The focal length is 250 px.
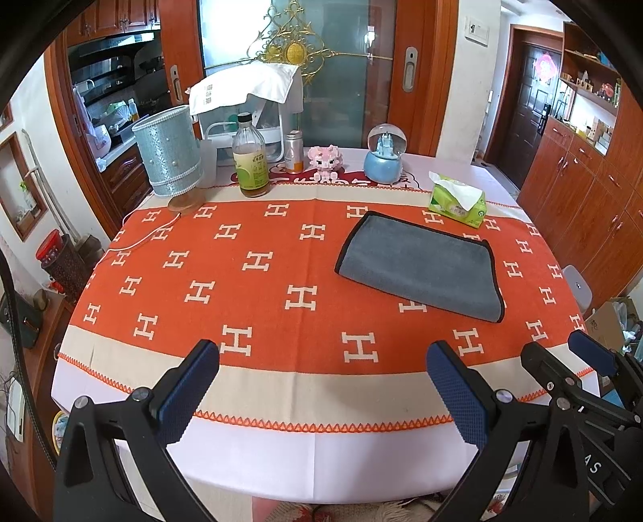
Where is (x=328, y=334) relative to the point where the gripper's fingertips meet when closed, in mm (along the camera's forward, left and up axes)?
(207, -13, -52)

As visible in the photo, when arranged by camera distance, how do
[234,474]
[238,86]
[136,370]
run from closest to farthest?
1. [234,474]
2. [136,370]
3. [238,86]

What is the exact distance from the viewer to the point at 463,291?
36.6 cm

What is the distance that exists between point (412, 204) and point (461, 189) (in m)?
0.123

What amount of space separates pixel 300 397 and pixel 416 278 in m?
0.258

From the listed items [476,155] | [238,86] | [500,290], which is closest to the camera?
[500,290]

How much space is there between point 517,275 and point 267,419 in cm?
53.0

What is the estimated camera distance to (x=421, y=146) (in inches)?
28.64

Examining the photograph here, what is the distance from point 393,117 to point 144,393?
2.877 ft

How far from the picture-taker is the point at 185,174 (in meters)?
0.440

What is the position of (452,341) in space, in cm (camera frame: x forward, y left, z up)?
(32.3, -19.9, -10.4)

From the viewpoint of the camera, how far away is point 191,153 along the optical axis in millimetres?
434

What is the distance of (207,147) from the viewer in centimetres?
53.2

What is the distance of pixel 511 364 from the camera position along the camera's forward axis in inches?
11.28

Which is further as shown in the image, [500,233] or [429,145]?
[429,145]

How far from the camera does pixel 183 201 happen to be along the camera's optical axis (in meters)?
0.518

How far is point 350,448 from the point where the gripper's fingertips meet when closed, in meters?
0.209

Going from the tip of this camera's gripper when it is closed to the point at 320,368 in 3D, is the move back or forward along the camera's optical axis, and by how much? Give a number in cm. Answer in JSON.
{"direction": "forward", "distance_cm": 17.6}

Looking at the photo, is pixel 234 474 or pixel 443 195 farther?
pixel 443 195

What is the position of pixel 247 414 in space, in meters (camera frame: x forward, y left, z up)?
(0.264, 0.091, -0.178)

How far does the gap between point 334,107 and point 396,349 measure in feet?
2.499

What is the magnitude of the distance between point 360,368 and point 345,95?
790 millimetres

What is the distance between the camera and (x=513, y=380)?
27.0cm

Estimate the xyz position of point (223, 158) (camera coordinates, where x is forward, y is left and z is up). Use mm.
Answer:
(646, 288, 339)

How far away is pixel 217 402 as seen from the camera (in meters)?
0.271

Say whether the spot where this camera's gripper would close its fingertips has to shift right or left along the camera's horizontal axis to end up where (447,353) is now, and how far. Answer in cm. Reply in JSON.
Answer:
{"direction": "right", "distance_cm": 5.6}

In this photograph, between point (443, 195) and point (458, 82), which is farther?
point (458, 82)
